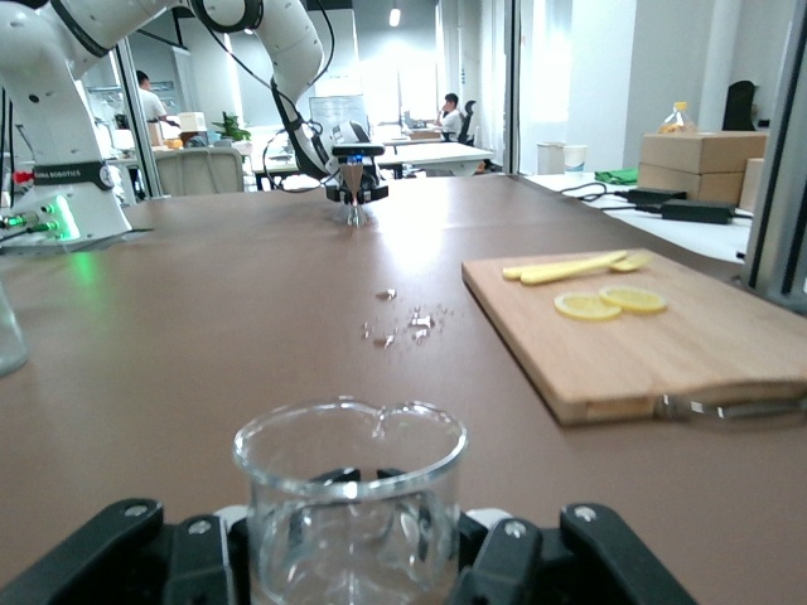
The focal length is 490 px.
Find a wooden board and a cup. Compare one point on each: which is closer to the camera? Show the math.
Wooden board: pixel (721, 345), depth ≈ 35.8 cm
Cup: pixel (354, 513), depth ≈ 10.0 cm
Comparison: 10.0 < 35.8
Closer: cup
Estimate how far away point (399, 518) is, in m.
0.11
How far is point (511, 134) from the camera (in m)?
1.54
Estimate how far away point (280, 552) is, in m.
0.10
